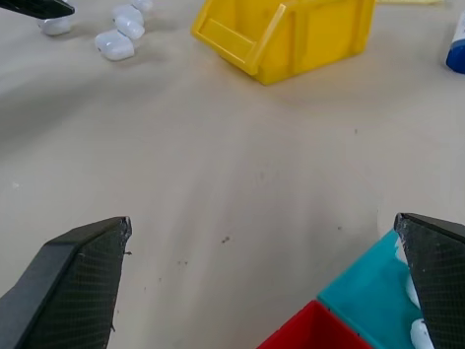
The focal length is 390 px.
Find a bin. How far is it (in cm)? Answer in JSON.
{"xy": [281, 24], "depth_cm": 35.0}
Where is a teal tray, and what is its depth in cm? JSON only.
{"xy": [367, 298], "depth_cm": 20.3}
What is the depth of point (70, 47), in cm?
47.1
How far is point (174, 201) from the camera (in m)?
0.275
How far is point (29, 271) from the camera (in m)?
0.069
